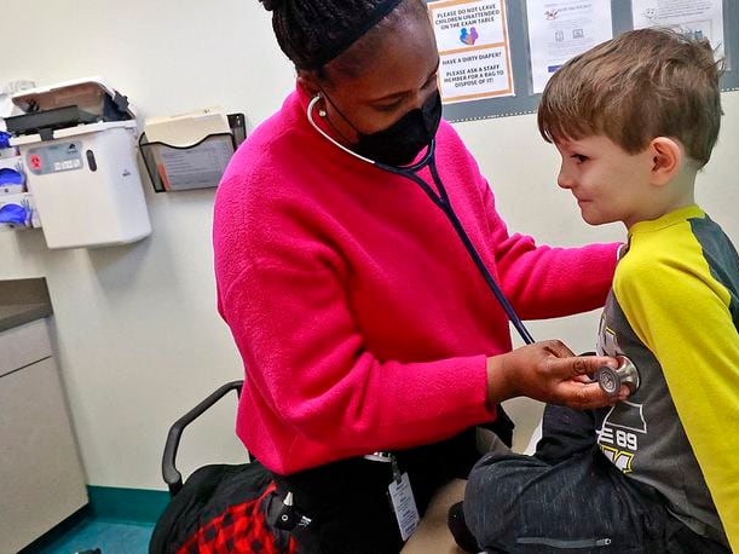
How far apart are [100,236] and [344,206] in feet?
4.59

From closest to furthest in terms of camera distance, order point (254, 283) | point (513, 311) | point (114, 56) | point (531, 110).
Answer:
point (254, 283), point (513, 311), point (531, 110), point (114, 56)

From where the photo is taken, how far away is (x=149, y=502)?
2.50 m

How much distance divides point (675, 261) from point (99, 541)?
237 cm

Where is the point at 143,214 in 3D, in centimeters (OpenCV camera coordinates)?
(-73, -20, 216)

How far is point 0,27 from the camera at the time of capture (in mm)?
2242

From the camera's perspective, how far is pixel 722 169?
60.5 inches

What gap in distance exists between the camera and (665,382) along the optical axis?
793 millimetres

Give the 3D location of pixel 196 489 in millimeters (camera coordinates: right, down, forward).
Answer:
(-443, 546, 1705)

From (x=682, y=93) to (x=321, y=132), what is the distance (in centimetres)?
50

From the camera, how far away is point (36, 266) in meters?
2.44

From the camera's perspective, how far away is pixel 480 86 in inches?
67.8

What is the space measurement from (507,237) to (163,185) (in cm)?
128

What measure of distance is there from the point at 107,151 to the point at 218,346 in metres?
0.71

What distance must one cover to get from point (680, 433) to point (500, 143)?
43.7 inches

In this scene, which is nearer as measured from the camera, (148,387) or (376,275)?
(376,275)

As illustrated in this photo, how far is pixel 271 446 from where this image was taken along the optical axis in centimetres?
107

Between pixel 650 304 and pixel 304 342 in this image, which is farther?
pixel 304 342

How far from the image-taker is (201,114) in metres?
1.98

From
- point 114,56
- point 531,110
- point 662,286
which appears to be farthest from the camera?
point 114,56

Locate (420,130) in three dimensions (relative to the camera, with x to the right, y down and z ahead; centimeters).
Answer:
(7, -22, 95)

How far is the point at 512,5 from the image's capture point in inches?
64.6
